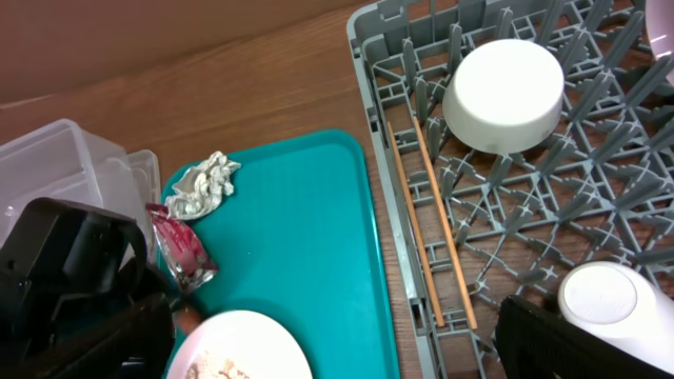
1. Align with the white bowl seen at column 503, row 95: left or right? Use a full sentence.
From the hand's current position, the white bowl is to the right.
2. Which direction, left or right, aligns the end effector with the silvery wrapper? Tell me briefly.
Measured against the claw, the silvery wrapper lies left.
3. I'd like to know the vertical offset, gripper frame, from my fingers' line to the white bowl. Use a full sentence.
The TCP, moving up or down in the tool frame to center on the white bowl, needs to go 0.7 inches up.
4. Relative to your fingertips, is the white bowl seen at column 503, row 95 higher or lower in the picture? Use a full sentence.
The white bowl seen at column 503, row 95 is higher in the picture.
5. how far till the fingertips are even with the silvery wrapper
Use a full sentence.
Moving straight along its axis, the tool tip reaches the level of the silvery wrapper after 13.8 inches.
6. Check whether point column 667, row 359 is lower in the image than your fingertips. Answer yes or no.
Yes.
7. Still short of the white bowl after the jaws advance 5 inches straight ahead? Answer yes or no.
Yes
